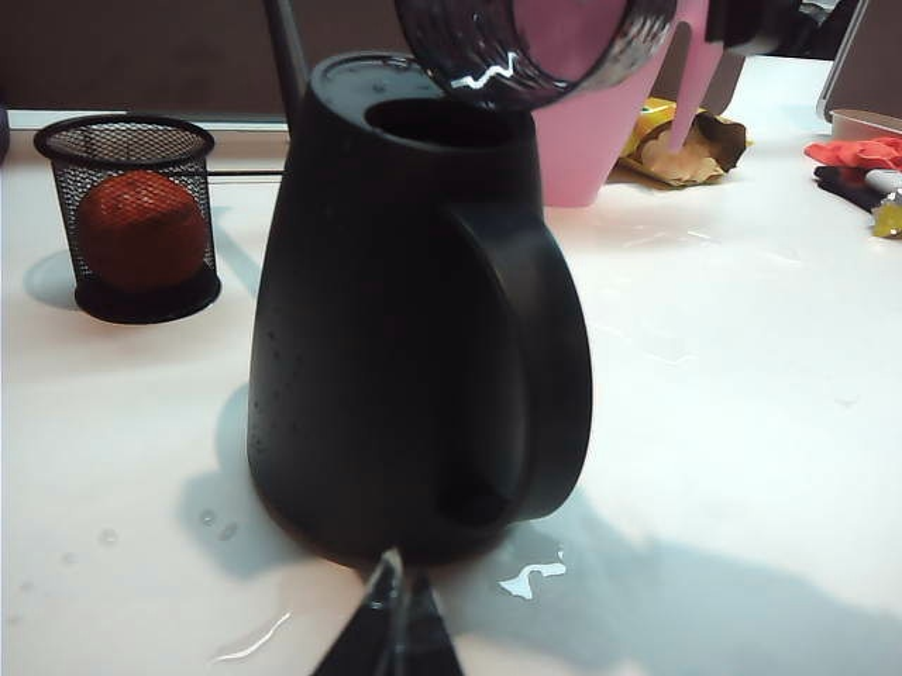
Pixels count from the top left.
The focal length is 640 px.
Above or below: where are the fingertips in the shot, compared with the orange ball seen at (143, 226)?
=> Below
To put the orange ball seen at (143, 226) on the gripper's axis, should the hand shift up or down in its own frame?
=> Down
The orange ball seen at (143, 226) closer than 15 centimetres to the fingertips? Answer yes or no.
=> No
